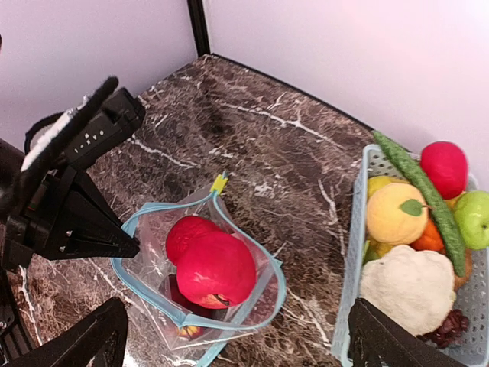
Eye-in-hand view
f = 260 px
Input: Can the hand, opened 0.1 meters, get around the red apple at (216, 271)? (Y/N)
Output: Y
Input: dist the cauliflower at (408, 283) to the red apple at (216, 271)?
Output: 0.173 meters
